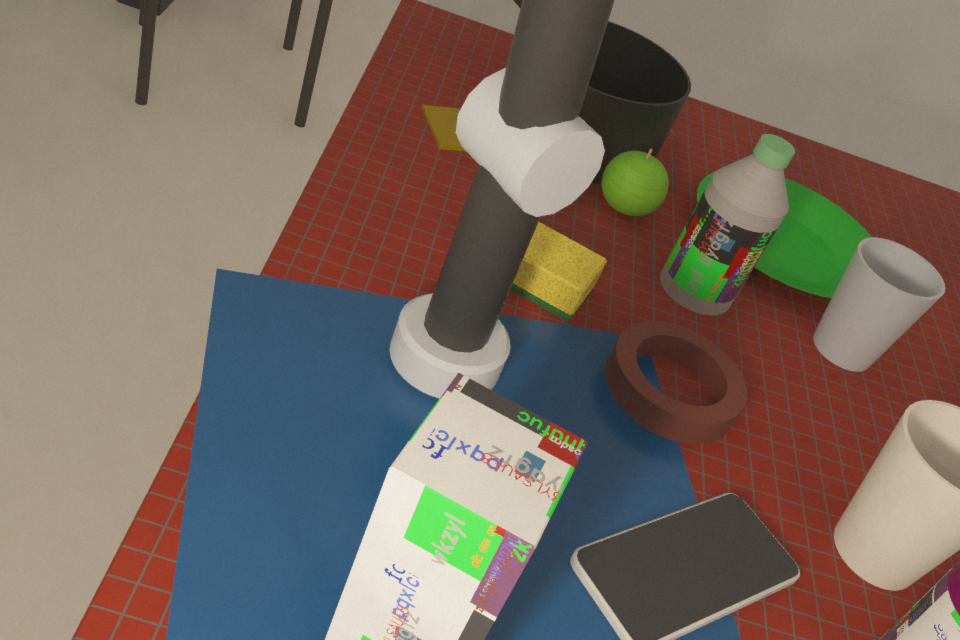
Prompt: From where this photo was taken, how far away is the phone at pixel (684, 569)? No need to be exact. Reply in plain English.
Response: The camera depth at the phone at pixel (684, 569) is 666 millimeters.

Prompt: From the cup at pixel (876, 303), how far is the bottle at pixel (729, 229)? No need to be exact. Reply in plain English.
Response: From the cup at pixel (876, 303) to the bottle at pixel (729, 229) it is 137 millimeters.

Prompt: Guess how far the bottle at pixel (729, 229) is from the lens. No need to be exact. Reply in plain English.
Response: Measured from the camera, the bottle at pixel (729, 229) is 846 millimeters away.

